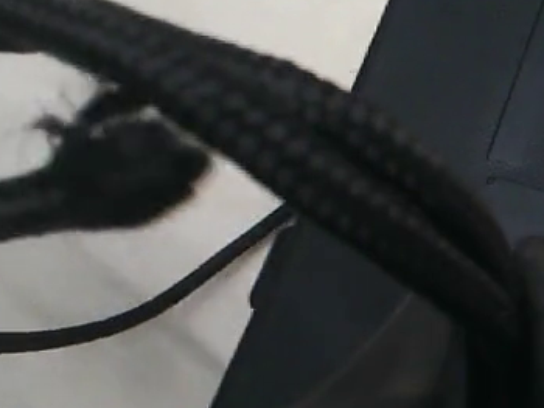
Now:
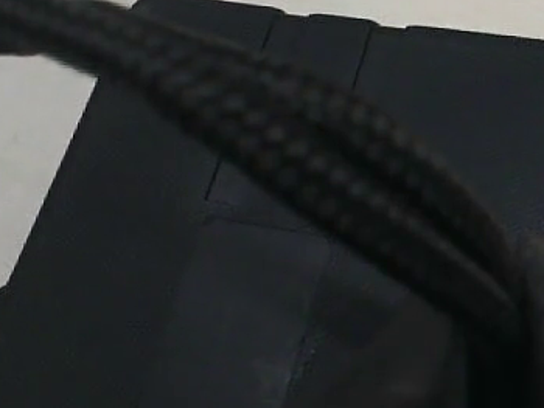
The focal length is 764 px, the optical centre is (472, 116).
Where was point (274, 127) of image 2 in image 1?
on the gripper
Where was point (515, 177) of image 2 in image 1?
out of view
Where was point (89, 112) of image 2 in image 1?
[370, 62]
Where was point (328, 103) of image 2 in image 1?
on the gripper
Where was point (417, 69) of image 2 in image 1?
out of view
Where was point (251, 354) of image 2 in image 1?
hidden
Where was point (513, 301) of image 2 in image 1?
on the gripper
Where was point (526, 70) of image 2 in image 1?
out of view
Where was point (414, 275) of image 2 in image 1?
on the gripper
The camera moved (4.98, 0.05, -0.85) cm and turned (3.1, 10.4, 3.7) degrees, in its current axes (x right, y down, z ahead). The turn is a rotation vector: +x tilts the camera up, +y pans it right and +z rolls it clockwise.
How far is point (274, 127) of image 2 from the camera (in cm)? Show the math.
Same point in image 1: it moves with the camera, so can't triangulate
Depth ≈ 7.8 cm
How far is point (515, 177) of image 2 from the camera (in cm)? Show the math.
Same point in image 1: out of view, so can't triangulate
Depth ≈ 24.8 cm
